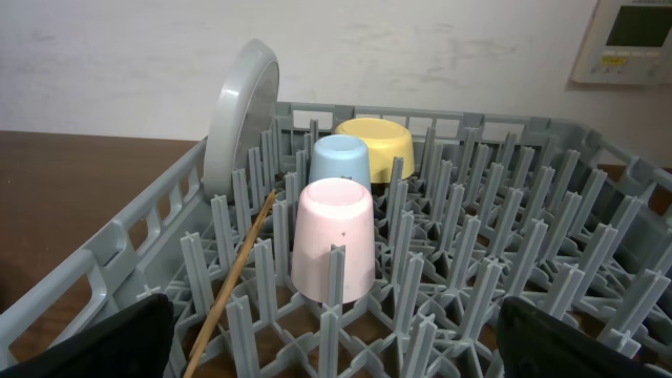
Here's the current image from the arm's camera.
how far is the hand from the light blue cup near (339, 161) at the finger tips
(A) 24.5 cm (B) 38.6 cm

A

